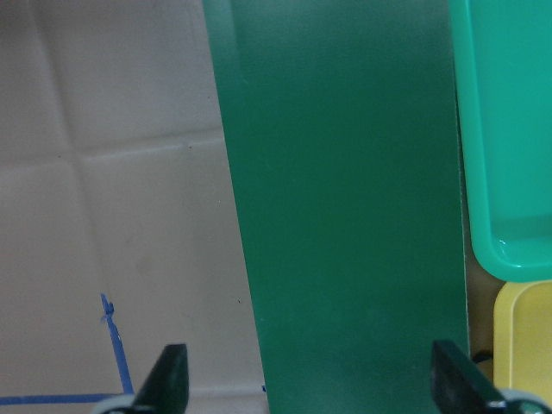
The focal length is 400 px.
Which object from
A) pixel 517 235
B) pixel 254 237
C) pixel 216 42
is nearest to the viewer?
pixel 216 42

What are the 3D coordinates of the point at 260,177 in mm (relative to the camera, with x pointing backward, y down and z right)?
(-267, -18, -14)

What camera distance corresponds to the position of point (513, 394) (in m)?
0.327

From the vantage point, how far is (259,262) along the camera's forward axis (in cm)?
27.9

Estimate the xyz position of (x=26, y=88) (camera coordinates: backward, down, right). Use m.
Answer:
(-0.349, -0.102, -0.224)

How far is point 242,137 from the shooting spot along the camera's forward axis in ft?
0.859

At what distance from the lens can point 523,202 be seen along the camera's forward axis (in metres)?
0.318

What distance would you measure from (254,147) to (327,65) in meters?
0.069

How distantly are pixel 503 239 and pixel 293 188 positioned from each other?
0.187m

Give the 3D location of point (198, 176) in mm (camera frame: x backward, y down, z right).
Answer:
(-347, -24, -72)

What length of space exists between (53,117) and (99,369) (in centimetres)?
24.9

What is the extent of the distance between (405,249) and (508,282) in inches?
4.09

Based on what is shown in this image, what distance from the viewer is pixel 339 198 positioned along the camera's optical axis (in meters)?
0.265

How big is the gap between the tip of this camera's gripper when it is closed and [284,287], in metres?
0.122

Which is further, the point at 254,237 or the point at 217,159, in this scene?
the point at 217,159

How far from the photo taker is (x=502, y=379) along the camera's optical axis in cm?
32.5

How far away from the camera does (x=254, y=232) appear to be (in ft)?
0.902

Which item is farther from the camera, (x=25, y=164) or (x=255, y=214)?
(x=25, y=164)

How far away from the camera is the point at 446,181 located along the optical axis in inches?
10.07

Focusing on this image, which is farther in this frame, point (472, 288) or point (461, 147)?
point (472, 288)

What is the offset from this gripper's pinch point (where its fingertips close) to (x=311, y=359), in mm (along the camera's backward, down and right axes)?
(-132, 53, 12)

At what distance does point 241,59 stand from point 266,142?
0.177 ft

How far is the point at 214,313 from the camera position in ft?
1.225

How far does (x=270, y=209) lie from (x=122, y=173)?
6.33 inches

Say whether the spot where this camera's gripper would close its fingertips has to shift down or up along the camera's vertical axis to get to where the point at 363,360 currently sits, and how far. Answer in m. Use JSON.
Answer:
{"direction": "down", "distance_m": 0.052}

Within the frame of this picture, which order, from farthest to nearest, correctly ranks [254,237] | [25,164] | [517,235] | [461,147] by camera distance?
[25,164], [517,235], [461,147], [254,237]

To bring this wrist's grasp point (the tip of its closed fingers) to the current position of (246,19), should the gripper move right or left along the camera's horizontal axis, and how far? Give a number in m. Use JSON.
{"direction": "left", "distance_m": 0.032}
